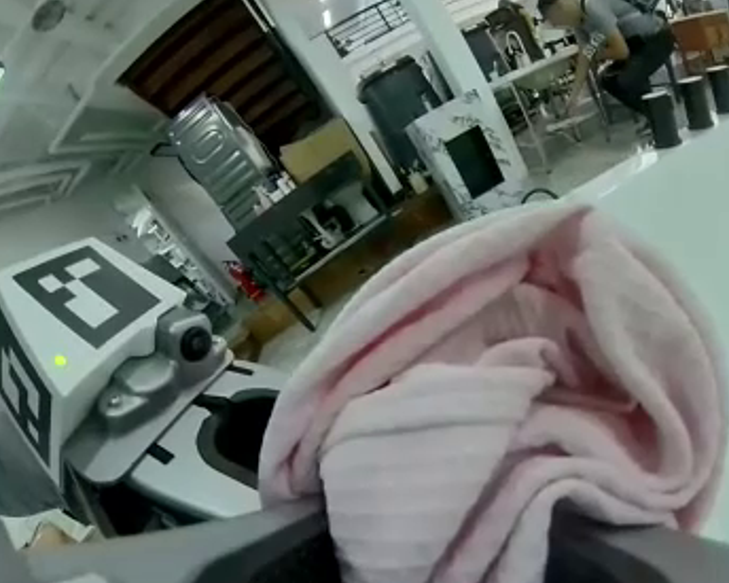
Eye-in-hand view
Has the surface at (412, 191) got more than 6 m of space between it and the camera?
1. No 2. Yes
1. No
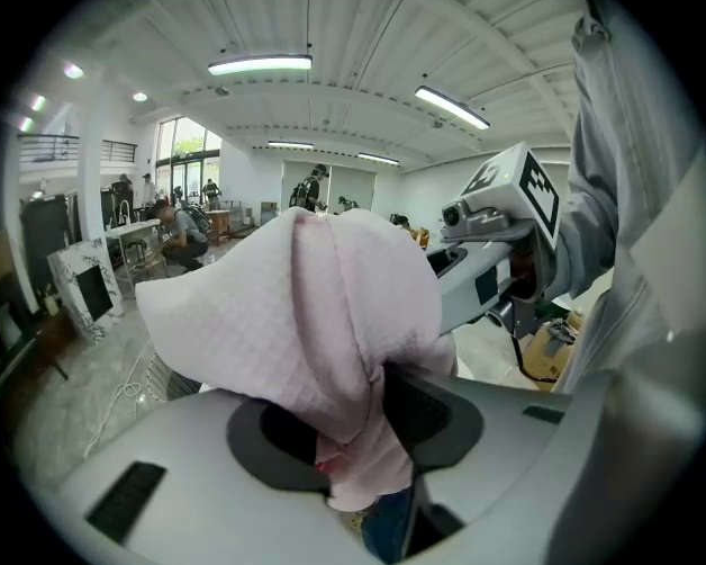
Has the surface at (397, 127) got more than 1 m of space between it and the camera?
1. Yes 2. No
1. Yes
